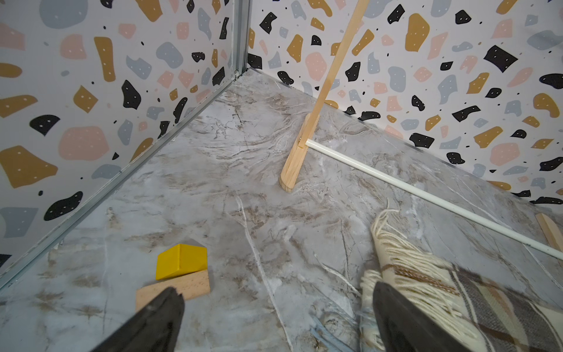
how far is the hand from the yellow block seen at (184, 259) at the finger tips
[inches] About 6.8 in from the yellow block seen at (184, 259).
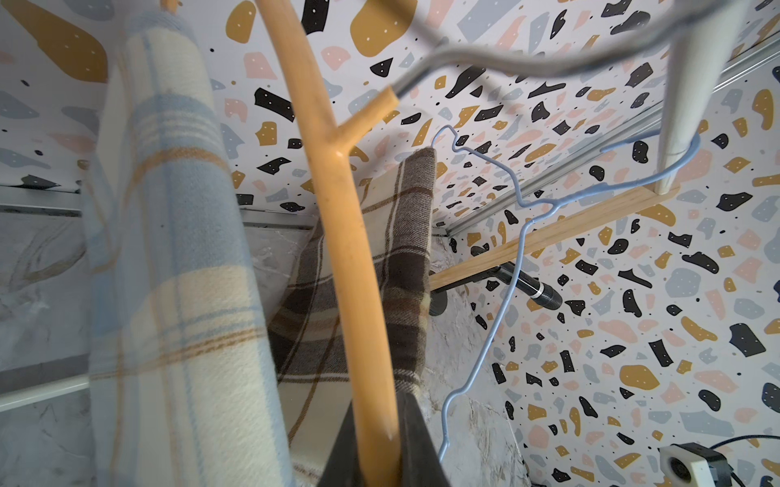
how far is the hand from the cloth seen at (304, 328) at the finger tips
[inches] About 12.1 in from the cloth seen at (304, 328).
